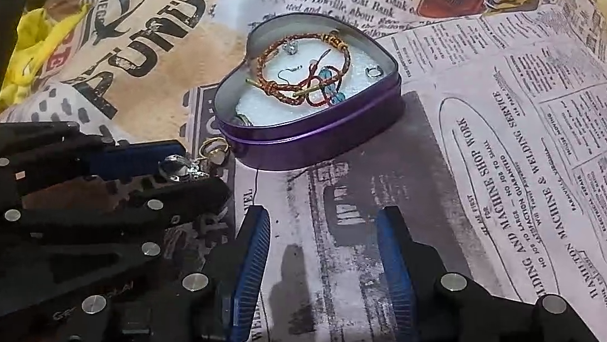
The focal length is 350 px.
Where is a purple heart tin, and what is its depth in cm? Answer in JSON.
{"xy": [309, 139], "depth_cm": 16.7}
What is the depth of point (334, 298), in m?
0.131
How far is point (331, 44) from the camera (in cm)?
20.8
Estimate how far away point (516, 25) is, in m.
0.220
